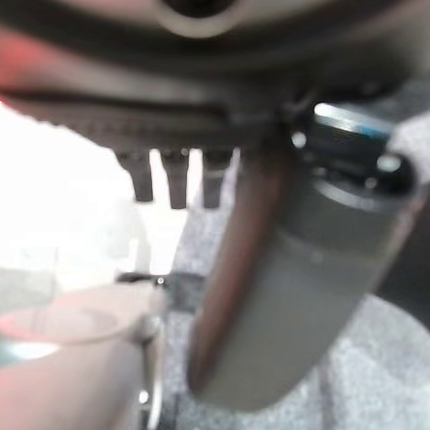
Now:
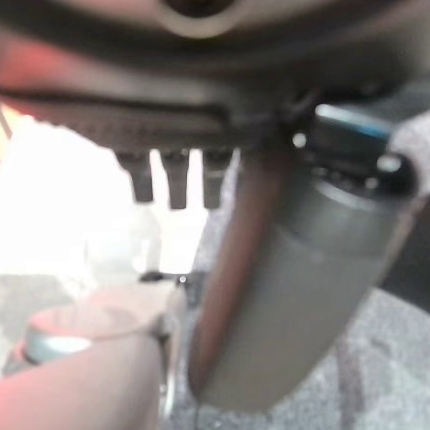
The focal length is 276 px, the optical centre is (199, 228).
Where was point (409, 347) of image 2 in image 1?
[389, 347]
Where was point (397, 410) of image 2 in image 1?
[377, 410]
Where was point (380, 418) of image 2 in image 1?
[360, 419]
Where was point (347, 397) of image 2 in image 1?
[329, 398]
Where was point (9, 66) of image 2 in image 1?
on the gripper
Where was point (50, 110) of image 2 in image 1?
on the gripper
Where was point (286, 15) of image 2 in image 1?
on the gripper
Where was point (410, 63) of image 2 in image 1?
on the gripper
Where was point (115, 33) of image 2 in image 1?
on the gripper
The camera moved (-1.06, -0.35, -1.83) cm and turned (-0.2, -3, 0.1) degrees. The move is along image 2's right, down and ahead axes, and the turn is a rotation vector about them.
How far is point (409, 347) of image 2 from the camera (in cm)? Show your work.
Same point in image 1: (389, 347)
Lens distortion: small
With the camera's turn undone = (389, 347) rotated by (0.2, 3, -0.1) degrees = (411, 350)
Disparity in y = 350 − 347 = 3 px, too small to triangulate
Depth ≈ 52.1 cm
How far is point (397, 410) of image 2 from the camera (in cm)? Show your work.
Same point in image 1: (377, 410)
Lens distortion: small
With the camera's turn undone = (377, 410) rotated by (0.2, 3, -0.1) degrees = (398, 415)
Disparity in y = 415 − 410 = 5 px, too small to triangulate
Depth ≈ 50.1 cm
